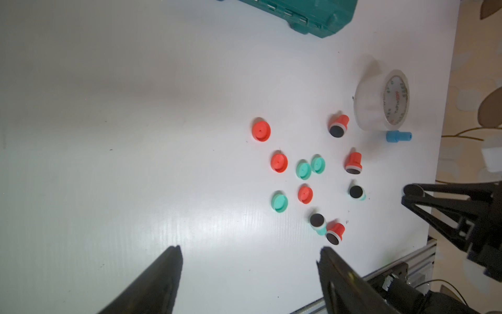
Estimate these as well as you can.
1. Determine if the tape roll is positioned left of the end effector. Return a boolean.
False
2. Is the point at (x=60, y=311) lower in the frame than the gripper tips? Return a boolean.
True
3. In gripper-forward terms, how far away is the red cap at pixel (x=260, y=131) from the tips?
170 mm
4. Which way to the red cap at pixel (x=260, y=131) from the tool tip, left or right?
Right
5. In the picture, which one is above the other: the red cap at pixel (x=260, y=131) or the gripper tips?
The red cap at pixel (x=260, y=131)
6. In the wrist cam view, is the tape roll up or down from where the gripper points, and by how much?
45 mm up
